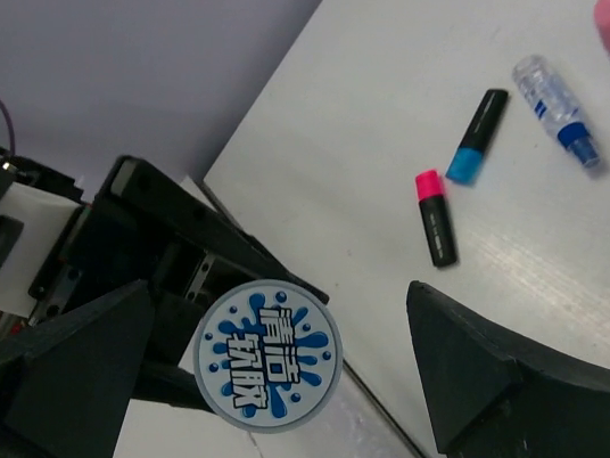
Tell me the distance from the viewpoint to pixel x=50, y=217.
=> around 20.2 centimetres
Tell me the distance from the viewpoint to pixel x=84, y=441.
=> around 10.2 centimetres
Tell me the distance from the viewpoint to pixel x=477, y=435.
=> around 9.3 centimetres
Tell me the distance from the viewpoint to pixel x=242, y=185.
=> around 73.0 centimetres
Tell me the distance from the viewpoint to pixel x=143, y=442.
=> around 66.3 centimetres
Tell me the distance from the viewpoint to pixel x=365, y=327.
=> around 47.8 centimetres
